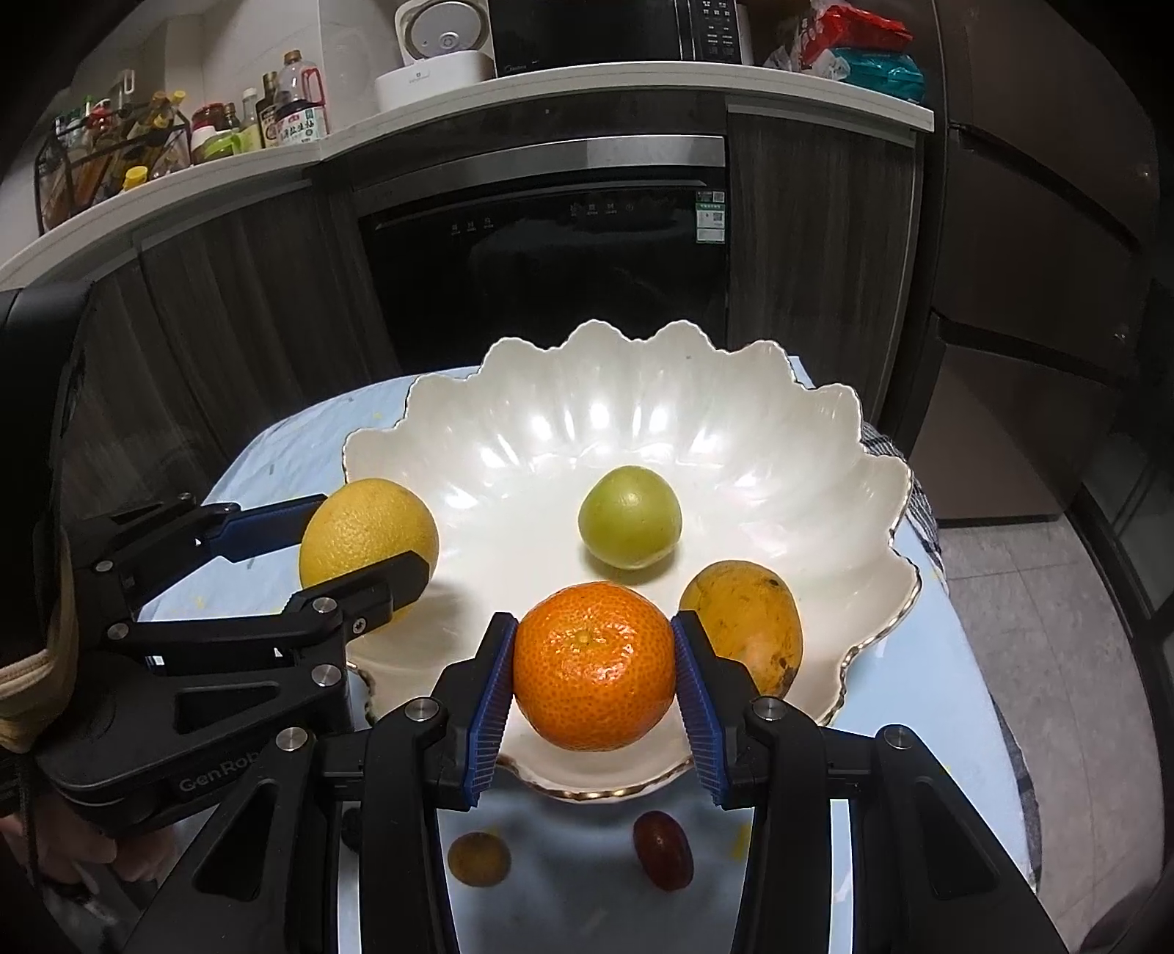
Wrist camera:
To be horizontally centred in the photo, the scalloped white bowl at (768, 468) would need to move left.
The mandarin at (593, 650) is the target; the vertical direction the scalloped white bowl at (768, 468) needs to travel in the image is down.
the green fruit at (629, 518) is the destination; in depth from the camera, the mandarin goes farther
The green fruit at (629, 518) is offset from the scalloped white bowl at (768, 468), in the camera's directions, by 8.6 cm to the left, 2.7 cm down and 5.3 cm back.
